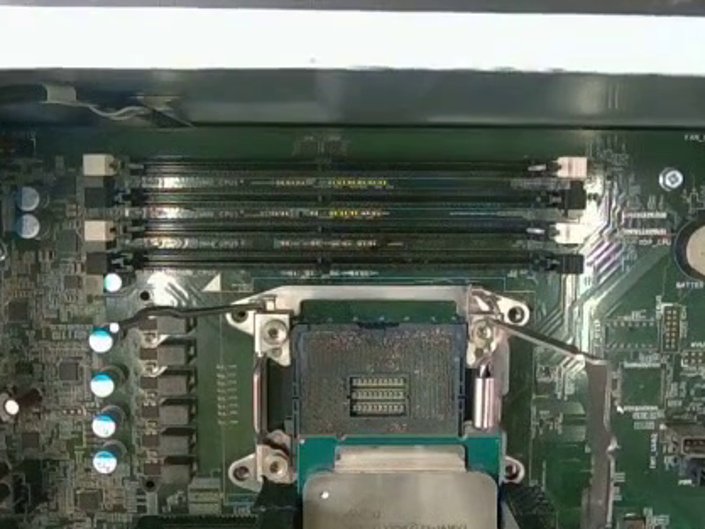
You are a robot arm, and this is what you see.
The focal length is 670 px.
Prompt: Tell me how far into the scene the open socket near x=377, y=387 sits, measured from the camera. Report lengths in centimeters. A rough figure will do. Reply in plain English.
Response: Maybe 23 centimeters.

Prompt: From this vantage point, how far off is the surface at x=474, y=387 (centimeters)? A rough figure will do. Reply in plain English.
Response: 23 centimeters, roughly.

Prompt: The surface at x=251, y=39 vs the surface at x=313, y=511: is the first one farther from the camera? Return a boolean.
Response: False

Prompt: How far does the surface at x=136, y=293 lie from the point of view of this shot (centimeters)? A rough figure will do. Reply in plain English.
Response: The depth is 23 centimeters.

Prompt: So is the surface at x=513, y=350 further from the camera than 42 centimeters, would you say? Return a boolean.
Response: False

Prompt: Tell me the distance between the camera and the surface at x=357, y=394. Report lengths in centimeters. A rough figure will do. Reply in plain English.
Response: 23 centimeters.

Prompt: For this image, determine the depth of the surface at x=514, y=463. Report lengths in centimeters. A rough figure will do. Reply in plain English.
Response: 24 centimeters.

